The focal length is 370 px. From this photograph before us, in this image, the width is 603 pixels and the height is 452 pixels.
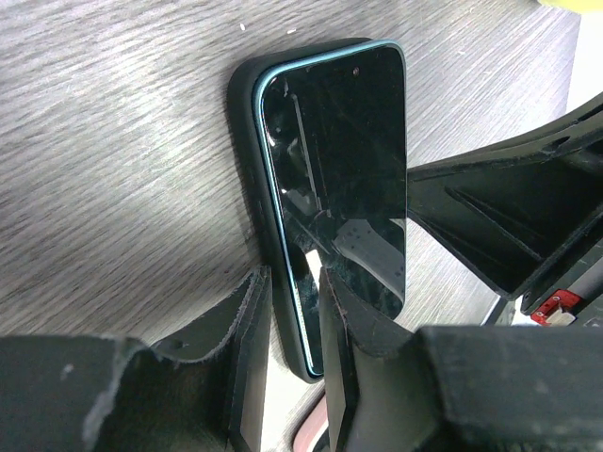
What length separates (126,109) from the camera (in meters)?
0.101

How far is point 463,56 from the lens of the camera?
229 mm

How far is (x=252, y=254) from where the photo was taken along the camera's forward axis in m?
0.148

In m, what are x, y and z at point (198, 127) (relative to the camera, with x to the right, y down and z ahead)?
(-0.033, -0.032, 0.117)

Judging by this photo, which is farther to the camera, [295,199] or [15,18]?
[295,199]

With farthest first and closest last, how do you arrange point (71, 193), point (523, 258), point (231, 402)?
1. point (523, 258)
2. point (71, 193)
3. point (231, 402)

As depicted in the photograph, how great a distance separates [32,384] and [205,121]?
0.100 metres

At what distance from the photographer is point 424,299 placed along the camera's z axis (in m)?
0.288

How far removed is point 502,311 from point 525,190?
1.203 ft

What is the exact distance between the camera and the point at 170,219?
0.118 meters

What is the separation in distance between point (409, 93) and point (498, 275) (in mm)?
104

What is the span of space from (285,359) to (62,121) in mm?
138

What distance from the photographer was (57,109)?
89 millimetres

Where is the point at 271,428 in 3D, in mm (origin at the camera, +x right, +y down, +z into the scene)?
(-16, 103, 188)

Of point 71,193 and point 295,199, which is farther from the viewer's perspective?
point 295,199

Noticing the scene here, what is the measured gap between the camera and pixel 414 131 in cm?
21.1

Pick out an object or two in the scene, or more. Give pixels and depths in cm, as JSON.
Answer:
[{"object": "dark phone case", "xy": [243, 123], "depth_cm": 11.9}]

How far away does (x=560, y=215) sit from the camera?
0.138 m
